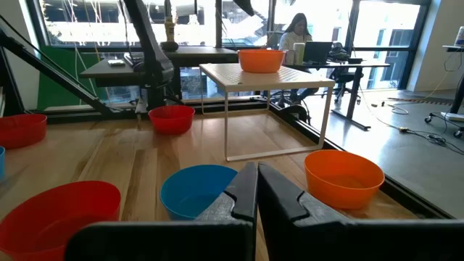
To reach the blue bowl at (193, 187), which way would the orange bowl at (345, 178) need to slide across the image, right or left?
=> Left
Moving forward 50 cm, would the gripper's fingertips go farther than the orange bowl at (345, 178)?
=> Yes
